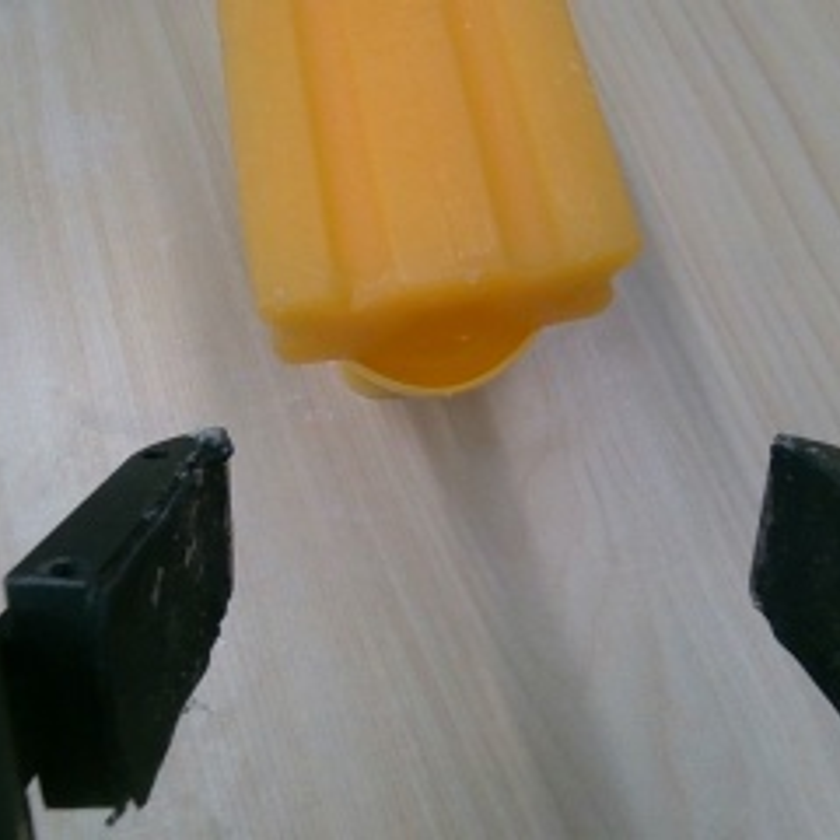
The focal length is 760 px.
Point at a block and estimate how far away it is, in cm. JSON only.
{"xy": [425, 180], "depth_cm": 13.9}
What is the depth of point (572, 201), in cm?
13.8
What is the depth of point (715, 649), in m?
0.199
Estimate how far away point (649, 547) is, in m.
0.207
